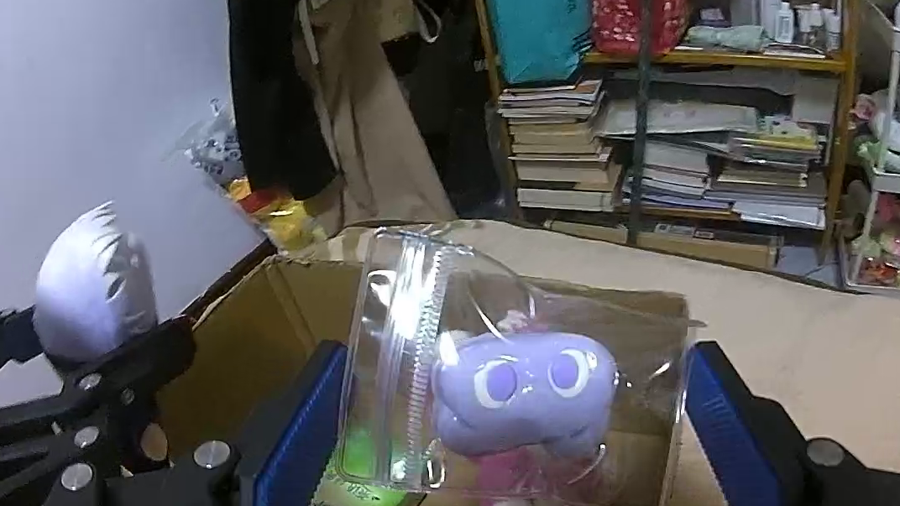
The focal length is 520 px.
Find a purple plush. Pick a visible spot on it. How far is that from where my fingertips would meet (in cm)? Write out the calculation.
Where the fingertips would meet: pixel (523, 354), depth ~ 12.9 cm
Purple plush: pixel (528, 387), depth ~ 10.7 cm
Ahead = object depth - fingertip depth = 10.7 - 12.9 = -2.2 cm
Right of the fingertips ~ 0.1 cm
Down from the fingertips ~ 0.1 cm
Straight-line distance = sqrt(ahead**2 + right**2 + down**2) = sqrt((-2.2)**2 + 0.1**2 + 0.1**2) = 2.2 cm
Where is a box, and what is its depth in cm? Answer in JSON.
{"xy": [267, 326], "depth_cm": 29.0}
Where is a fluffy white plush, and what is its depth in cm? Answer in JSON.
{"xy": [94, 284], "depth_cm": 11.9}
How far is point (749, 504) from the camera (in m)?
0.073
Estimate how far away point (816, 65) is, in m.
0.764
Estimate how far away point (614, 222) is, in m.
1.077
